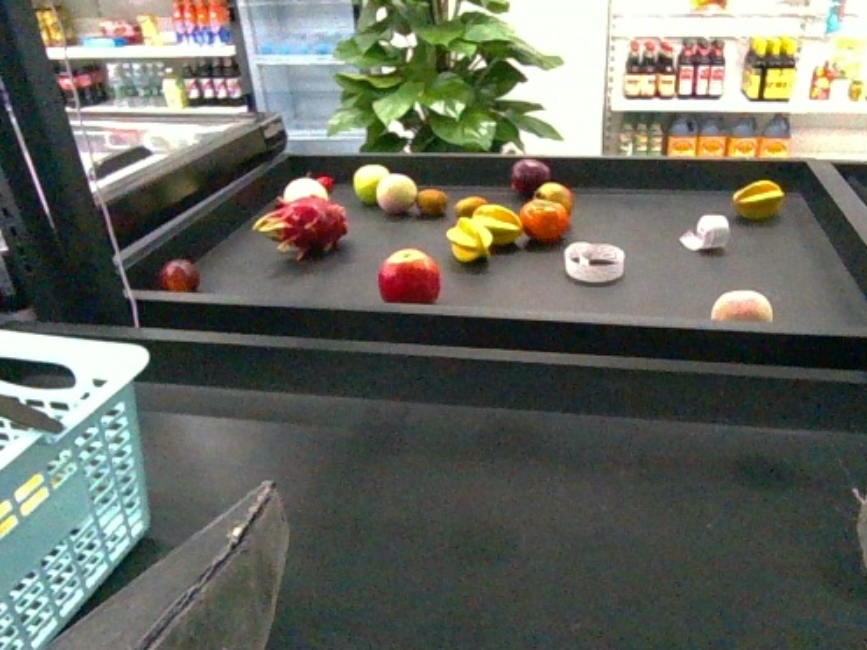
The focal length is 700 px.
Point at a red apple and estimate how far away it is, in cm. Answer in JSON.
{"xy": [398, 277], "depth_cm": 103.2}
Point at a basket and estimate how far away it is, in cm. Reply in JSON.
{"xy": [42, 510], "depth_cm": 51.2}
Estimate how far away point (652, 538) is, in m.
0.66
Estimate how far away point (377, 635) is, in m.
0.58
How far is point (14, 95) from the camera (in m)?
0.80
